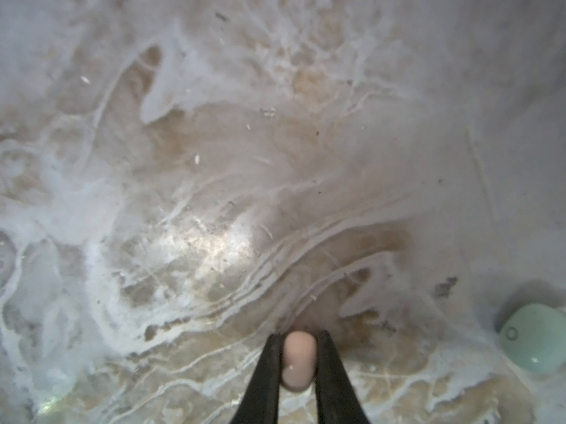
I want to know how far the surface at 161,337 is from the camera.
Options: 10.7 centimeters | 57.3 centimeters | 18.7 centimeters | 32.7 centimeters
10.7 centimeters
Distance of the surface at 374,16 from the lens?
Options: 6.2 centimeters | 3.4 centimeters | 1.8 centimeters | 1.0 centimeters
6.2 centimeters
Find the depth of the surface at 65,56.
Options: 7.8 centimeters | 4.0 centimeters | 15.2 centimeters | 29.8 centimeters
7.8 centimeters
Depth reading at the surface at 322,175?
Options: 3.5 centimeters | 7.6 centimeters
7.6 centimeters
Which is the more faraway one, the surface at 349,134 or the surface at 42,245?
Options: the surface at 42,245 | the surface at 349,134
the surface at 42,245
Tell me the distance from the viewpoint to the surface at 93,114.
Options: 8.2 centimeters | 13.0 centimeters
8.2 centimeters
How far is the surface at 42,245 away from the surface at 322,175?
Options: 5.3 centimeters | 11.2 centimeters
11.2 centimeters
